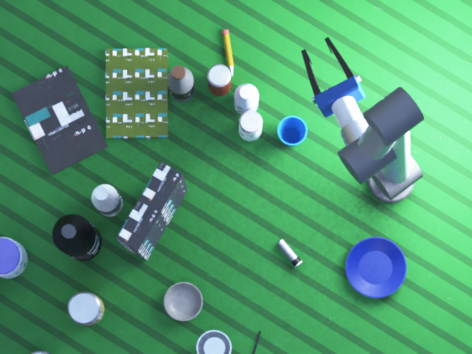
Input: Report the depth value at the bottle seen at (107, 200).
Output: 340 cm
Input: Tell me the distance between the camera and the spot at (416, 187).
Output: 359 cm
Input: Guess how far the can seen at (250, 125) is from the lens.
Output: 347 cm
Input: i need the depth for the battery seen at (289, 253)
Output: 355 cm
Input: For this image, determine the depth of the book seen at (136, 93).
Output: 360 cm
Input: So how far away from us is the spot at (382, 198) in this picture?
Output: 355 cm
